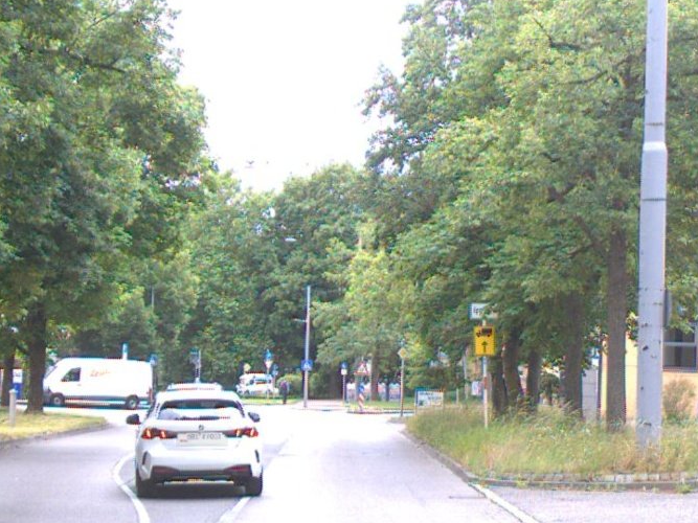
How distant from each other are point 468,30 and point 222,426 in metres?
20.1

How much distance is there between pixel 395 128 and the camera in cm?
4875

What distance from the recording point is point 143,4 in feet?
77.1

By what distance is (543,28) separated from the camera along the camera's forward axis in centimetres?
3041

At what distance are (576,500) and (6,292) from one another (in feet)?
82.6

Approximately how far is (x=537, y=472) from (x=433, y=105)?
18627 mm

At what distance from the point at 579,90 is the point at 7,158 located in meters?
10.6

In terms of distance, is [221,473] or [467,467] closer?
[221,473]

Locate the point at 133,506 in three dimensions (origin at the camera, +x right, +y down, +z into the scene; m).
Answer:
(-2.80, 3.03, 21.86)

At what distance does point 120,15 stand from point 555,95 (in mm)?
8346

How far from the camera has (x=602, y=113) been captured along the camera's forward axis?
2931 cm

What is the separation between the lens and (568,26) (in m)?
28.7

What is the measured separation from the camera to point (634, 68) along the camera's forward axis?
2961cm

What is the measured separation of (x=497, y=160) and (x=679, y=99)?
4266 millimetres

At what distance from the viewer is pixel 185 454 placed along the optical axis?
2310 centimetres

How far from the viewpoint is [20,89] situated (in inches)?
895

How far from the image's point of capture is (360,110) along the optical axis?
41911 mm

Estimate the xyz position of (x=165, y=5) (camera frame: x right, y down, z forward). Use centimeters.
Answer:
(-256, -339, 2400)

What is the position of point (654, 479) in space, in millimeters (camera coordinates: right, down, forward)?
(4640, 3144, 25366)
